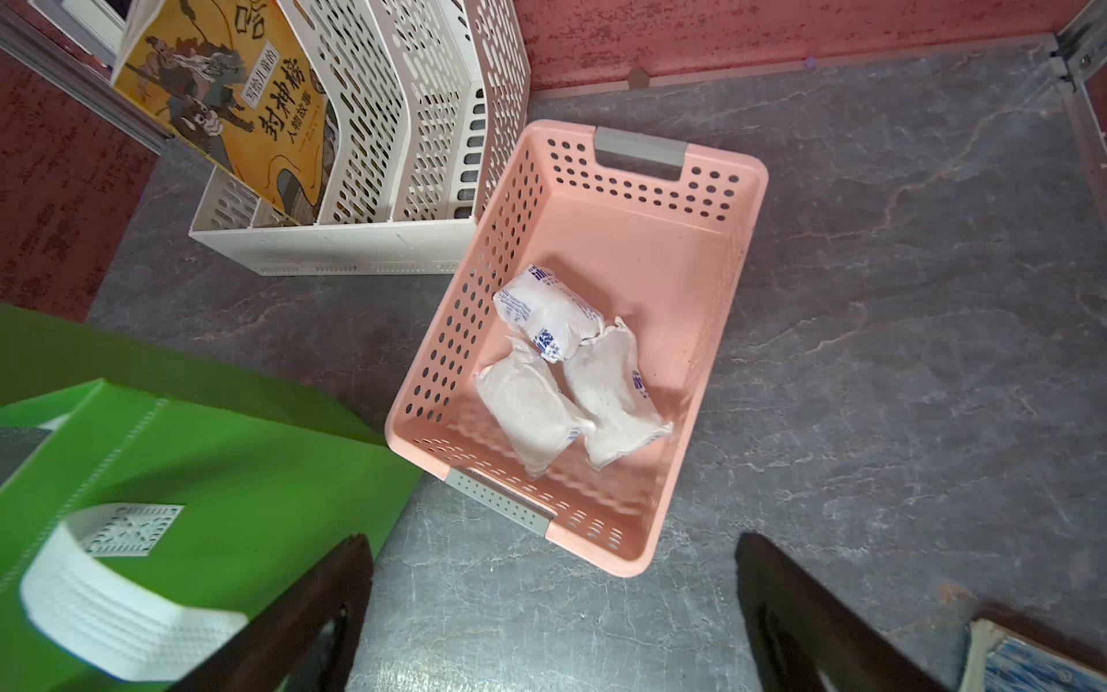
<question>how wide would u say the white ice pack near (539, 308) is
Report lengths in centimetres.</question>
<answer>5.4 cm</answer>
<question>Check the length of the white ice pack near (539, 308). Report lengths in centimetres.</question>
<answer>8.2 cm</answer>
